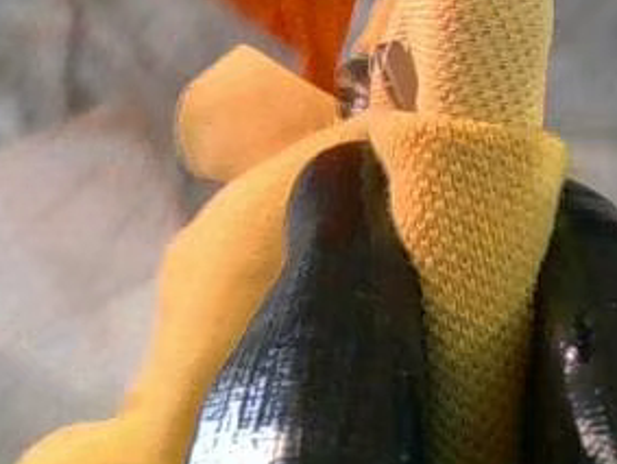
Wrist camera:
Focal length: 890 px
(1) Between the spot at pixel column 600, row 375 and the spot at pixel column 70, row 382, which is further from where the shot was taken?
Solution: The farther one is the spot at pixel column 70, row 382.
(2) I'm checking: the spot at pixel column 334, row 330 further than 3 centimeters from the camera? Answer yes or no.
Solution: Yes
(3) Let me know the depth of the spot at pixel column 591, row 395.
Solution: The spot at pixel column 591, row 395 sits about 6.0 centimeters away.
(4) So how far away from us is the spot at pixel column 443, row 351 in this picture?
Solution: About 7.0 centimeters.
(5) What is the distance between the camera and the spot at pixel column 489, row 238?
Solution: Around 6.9 centimeters.
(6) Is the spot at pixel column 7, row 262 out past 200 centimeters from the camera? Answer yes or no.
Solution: No
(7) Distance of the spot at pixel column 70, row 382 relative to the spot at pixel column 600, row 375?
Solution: That's roughly 79.7 centimeters.
